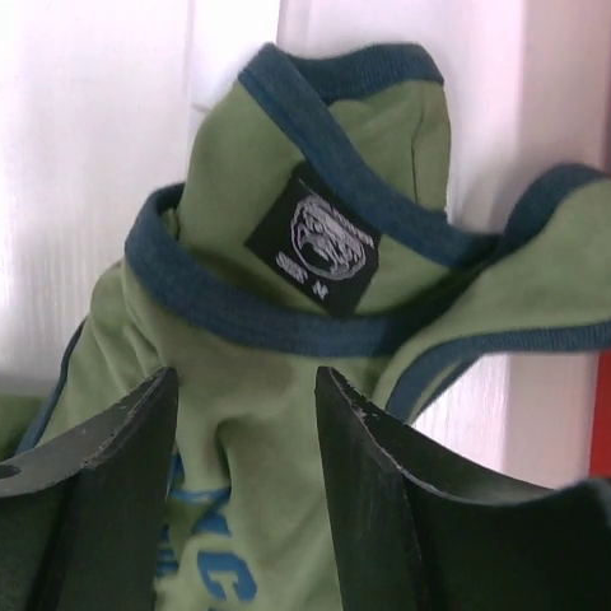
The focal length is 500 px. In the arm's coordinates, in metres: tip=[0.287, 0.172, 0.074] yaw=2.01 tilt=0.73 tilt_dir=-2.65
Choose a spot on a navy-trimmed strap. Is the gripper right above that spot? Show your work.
Navy-trimmed strap: pixel (183, 287)
Where the gripper would land: (249, 358)
Offset right in the image ≈ -0.020 m
Offset up in the image ≈ 0.025 m
Image right, in the arm's axes = (cos(yaw), sin(yaw)) = (cos(2.01), sin(2.01)) = (-0.425, 0.905)
Image up, in the arm's axes = (-sin(yaw), cos(yaw)) = (-0.905, -0.425)
Move = offset right × image right + offset up × image up = -0.020 × (-0.425, 0.905) + 0.025 × (-0.905, -0.425) = (-0.014, -0.029) m
New position = tip + move = (0.287, 0.172) + (-0.014, -0.029) = (0.273, 0.143) m
Length of the move = √((-0.014)² + (-0.029)²) = 0.032 m
Lined up (within 0.02 m)? 0.032 ≥ 0.02, so no
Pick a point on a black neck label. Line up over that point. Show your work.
Black neck label: pixel (311, 236)
Where the gripper would land: (249, 358)
Offset right in the image ≈ 0.020 m
Offset up in the image ≈ 0.041 m
Image right, in the arm's axes = (cos(yaw), sin(yaw)) = (cos(2.01), sin(2.01)) = (-0.425, 0.905)
Image up, in the arm's axes = (-sin(yaw), cos(yaw)) = (-0.905, -0.425)
Move = offset right × image right + offset up × image up = 0.020 × (-0.425, 0.905) + 0.041 × (-0.905, -0.425) = (-0.046, 0.001) m
New position = tip + move = (0.287, 0.172) + (-0.046, 0.001) = (0.241, 0.173) m
Length of the move = √((-0.046)² + 0.001²) = 0.046 m
Lined up before the move (within 0.02 m)? 0.046 ≥ 0.02, so no
